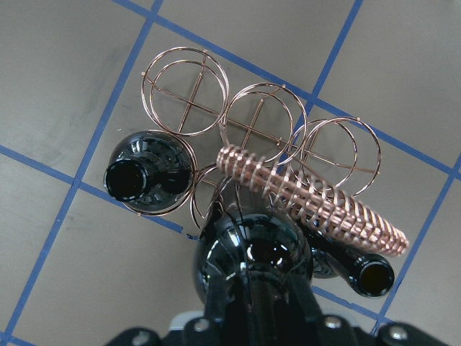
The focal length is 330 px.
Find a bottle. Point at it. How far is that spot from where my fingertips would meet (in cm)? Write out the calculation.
Where the fingertips would meet: pixel (257, 296), depth ≈ 16.0 cm
Bottle: pixel (149, 174), depth ≈ 20.1 cm
Forward = object depth - fingertip depth = 20.1 - 16.0 = 4.1 cm
Right of the fingertips ≈ -6.2 cm
Down from the fingertips ≈ -5.8 cm
Straight-line distance = √(forward² + right² + down²) = √(4.1² + (-6.2)² + (-5.8)²) = 9.4 cm
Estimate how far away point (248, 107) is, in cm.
44.8
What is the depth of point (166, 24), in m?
0.43
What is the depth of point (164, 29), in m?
0.43
